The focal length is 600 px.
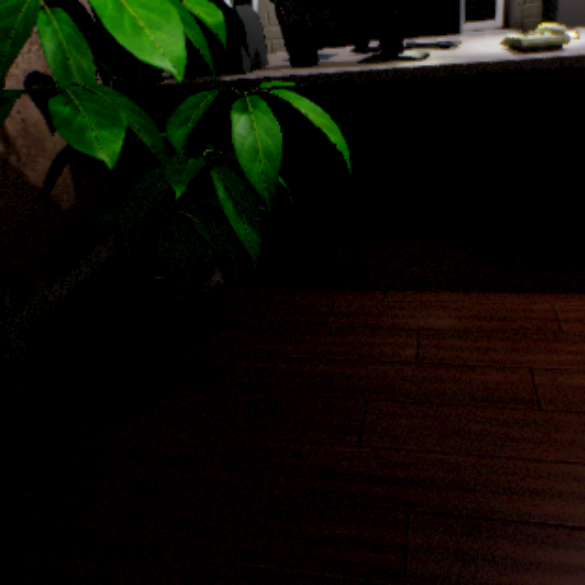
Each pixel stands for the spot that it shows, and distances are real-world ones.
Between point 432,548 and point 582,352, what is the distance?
0.95 meters

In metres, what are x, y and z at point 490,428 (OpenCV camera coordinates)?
(0.56, 0.38, 1.72)

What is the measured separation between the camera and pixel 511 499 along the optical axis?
149cm

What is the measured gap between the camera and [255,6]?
244 cm

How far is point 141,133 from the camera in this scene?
1.80 m

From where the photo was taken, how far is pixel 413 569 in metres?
1.36

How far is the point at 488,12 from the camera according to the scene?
13.7 ft

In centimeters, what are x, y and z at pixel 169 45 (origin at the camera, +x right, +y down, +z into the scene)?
(-31, -62, 146)

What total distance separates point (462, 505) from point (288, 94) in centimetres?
128

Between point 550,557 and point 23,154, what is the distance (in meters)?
2.32

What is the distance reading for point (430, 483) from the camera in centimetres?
157

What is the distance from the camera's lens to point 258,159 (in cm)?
172

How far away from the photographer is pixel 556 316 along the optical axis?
2.19m

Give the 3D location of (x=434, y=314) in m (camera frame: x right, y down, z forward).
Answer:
(0.54, 0.08, 2.29)

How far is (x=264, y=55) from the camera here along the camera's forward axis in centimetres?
254
